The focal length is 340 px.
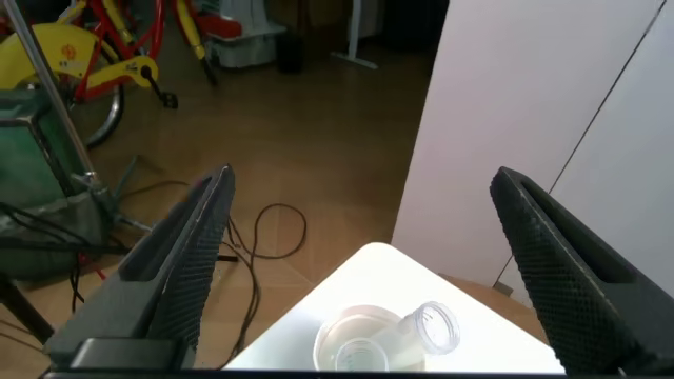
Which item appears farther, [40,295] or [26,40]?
[40,295]

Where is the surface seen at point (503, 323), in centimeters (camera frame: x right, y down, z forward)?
(17.5, 13.7, 34.2)

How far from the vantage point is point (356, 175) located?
1.81 meters

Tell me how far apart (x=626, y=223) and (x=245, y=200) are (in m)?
1.39

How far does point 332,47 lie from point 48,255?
9.470 feet

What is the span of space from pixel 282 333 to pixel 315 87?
2496 millimetres

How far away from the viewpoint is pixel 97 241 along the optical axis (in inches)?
48.48

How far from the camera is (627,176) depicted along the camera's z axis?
82.8cm

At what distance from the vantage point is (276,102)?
7.977 ft

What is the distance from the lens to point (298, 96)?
2517 mm

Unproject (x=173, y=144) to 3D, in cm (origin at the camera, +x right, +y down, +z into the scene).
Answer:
(-91.7, -25.5, 197.4)

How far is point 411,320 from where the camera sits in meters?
0.21

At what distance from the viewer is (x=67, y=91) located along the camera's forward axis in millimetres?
1774

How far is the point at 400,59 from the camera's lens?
3143 millimetres

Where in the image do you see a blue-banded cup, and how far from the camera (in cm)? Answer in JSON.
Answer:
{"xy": [362, 342], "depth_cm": 23.1}

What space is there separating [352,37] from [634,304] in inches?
137.60

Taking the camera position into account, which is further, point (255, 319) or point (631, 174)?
point (255, 319)

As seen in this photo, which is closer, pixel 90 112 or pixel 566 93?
pixel 566 93
